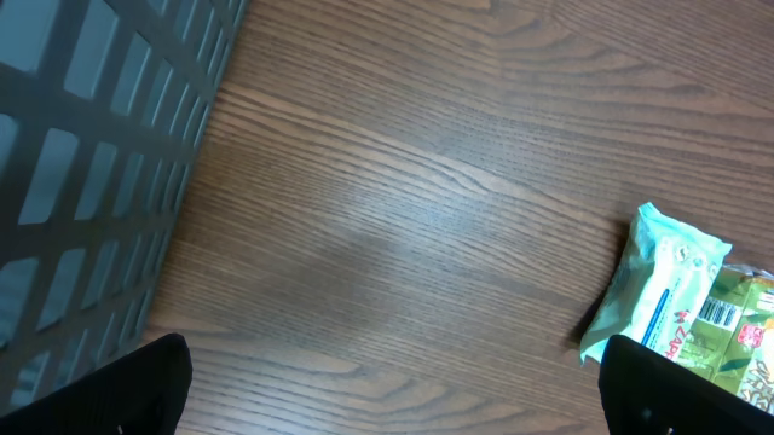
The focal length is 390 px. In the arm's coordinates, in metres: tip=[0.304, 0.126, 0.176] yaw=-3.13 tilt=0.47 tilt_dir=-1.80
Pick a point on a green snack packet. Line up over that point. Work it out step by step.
Green snack packet: at (727, 354)
Where the gripper would land: (355, 264)
Error right in the image ≈ 0.301 m
Error up in the image ≈ -0.074 m
Image right, in the arm's axes = (cos(yaw), sin(yaw)) = (cos(-3.13), sin(-3.13)) = (-1.000, -0.012)
Image up, in the arm's axes = (-sin(yaw), cos(yaw)) = (0.012, -1.000)
Move = error right × image right + error up × image up = 0.301 × (-1.000, -0.012) + (-0.074) × (0.012, -1.000) = (-0.302, 0.070) m
New position = tip + move = (0.304, 0.126) + (-0.302, 0.070) = (0.002, 0.196) m
Distance to move = √((-0.302)² + 0.070²) = 0.310 m
Lined up before the move (within 0.02 m)? 0.310 ≥ 0.02, so no
